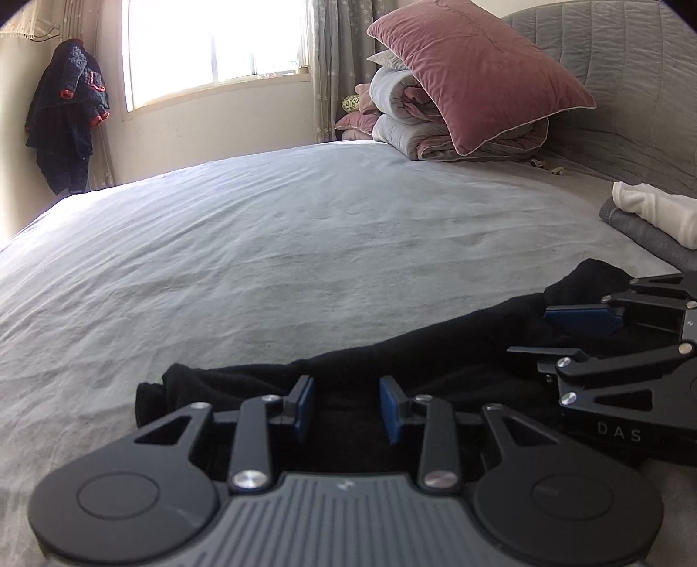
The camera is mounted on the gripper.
The spot at pixel x=310, y=79 or the spot at pixel x=99, y=322, which one's closer? Use a full sentence.
When the spot at pixel x=99, y=322 and the spot at pixel x=310, y=79 are compared by distance to the camera, the closer is the spot at pixel x=99, y=322.
Depth reading at the spot at pixel x=554, y=285? Use a full sentence.
The depth of the spot at pixel x=554, y=285 is 8.0in.
Compare the depth of the spot at pixel x=458, y=155 and the spot at pixel x=470, y=250. Which is farther? Use a full sentence.
Of the two, the spot at pixel x=458, y=155 and the spot at pixel x=470, y=250, the farther is the spot at pixel x=458, y=155.
For the log: distance between the spot at pixel x=554, y=285 and the spot at pixel x=470, y=250? Use a full sentence.
As the crow flies, the spot at pixel x=554, y=285 to the spot at pixel x=470, y=250 is 4.8in.
